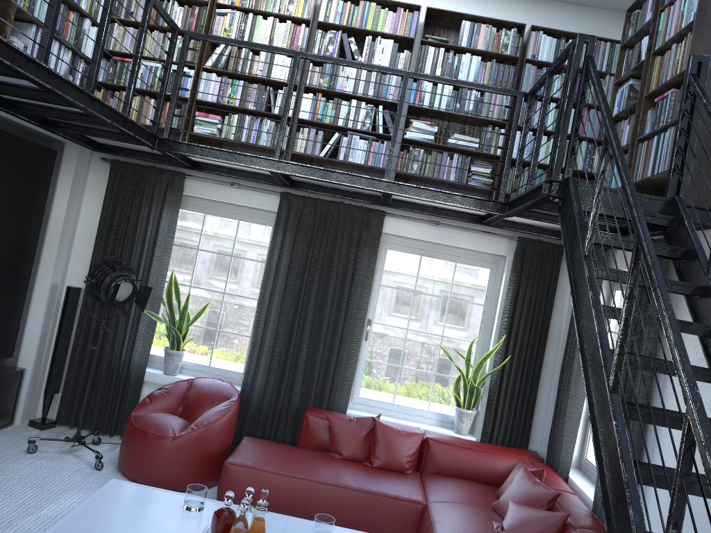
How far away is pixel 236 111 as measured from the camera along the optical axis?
540 centimetres

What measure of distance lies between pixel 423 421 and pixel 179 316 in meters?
2.34

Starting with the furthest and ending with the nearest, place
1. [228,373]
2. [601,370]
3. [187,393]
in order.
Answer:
[228,373] > [187,393] > [601,370]

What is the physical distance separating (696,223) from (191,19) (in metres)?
4.25

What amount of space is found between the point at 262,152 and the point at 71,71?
166 cm

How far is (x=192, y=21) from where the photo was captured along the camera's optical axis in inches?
210

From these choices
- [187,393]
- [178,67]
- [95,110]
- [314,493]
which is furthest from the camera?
[187,393]

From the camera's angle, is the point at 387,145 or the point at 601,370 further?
the point at 387,145

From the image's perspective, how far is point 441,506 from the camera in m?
4.19

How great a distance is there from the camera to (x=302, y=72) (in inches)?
209

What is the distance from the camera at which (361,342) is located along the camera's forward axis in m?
5.37

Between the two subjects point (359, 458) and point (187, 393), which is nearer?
point (359, 458)

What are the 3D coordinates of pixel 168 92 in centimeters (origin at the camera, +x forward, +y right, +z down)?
(528, -161, -128)

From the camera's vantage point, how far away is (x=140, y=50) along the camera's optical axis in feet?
13.2

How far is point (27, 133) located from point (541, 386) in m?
4.66

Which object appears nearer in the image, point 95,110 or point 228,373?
point 95,110

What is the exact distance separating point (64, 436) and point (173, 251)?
178cm

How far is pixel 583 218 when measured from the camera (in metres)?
3.00

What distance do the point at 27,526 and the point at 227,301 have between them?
2423 mm

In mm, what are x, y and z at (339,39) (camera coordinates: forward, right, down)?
(5276, -134, -1733)

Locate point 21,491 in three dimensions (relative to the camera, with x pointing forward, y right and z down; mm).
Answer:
(4000, -2169, 1625)

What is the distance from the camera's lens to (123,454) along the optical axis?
15.0 feet

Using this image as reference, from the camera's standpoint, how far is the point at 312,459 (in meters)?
4.60
